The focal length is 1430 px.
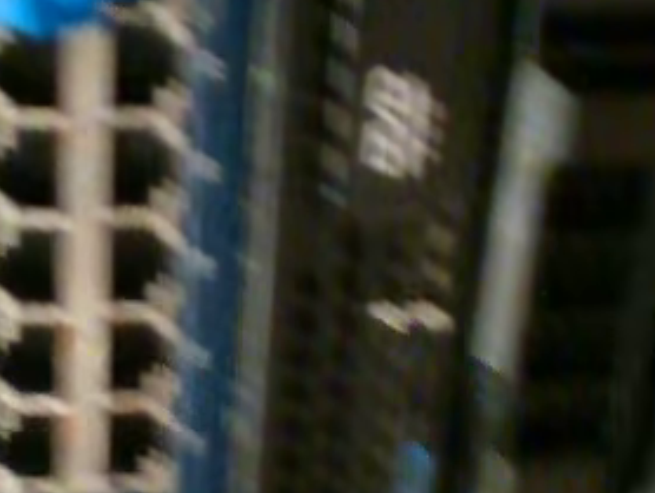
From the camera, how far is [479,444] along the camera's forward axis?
0.674 ft

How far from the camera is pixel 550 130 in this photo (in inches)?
7.21

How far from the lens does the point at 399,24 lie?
0.587 feet

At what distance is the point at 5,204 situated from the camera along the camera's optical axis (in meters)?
0.189

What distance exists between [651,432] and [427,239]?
0.046 m

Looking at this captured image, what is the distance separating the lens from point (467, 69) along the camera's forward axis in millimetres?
183

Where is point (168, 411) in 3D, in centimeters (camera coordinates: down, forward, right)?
(2.4, 20.7, -2.3)

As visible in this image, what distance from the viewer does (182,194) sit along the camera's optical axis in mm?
194

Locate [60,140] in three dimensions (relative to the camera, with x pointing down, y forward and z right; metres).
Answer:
(-0.014, 0.188, -0.035)

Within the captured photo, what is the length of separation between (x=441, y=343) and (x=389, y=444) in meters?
0.018

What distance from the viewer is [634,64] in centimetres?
18.5

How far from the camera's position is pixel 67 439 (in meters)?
0.206

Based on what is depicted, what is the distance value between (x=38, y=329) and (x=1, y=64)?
0.038m

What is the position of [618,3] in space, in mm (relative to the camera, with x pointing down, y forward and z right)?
(-30, 183, 36)

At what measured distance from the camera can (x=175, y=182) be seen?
0.194 metres

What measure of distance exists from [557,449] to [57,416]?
0.072m

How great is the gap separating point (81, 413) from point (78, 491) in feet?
0.042
